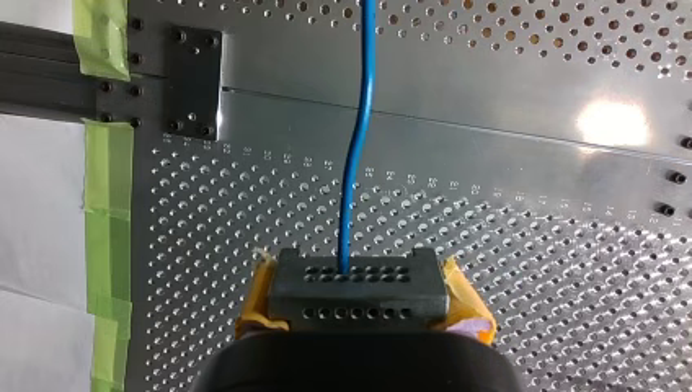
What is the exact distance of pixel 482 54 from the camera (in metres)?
0.424

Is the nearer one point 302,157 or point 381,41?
point 381,41

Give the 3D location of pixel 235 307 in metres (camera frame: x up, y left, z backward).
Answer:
(-0.104, 0.119, -0.522)

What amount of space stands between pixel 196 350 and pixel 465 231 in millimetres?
318

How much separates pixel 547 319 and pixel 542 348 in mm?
33

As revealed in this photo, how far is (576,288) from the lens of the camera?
0.470 metres

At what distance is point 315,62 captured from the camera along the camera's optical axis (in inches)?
17.45

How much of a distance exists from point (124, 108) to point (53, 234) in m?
0.166

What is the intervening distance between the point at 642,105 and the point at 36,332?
0.667 m

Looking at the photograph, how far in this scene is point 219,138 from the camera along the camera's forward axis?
0.474 m

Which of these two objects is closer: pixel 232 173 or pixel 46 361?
pixel 232 173

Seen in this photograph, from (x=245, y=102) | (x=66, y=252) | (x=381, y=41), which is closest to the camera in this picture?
(x=381, y=41)

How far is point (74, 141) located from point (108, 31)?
0.116 m

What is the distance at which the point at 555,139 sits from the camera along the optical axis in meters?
0.436

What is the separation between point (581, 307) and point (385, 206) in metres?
0.212

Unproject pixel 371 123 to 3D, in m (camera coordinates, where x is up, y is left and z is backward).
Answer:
(0.079, -0.021, -0.451)

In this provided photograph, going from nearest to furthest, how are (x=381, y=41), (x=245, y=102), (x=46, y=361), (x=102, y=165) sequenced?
(x=381, y=41)
(x=245, y=102)
(x=102, y=165)
(x=46, y=361)

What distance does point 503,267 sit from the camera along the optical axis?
0.473 m

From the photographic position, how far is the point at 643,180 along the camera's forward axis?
43.6cm

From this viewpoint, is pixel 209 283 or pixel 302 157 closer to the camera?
pixel 302 157

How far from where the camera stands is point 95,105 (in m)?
0.485

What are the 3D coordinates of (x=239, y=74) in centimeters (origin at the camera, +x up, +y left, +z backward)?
(12.5, 10.1, -45.5)

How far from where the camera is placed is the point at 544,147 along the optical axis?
43.9 cm
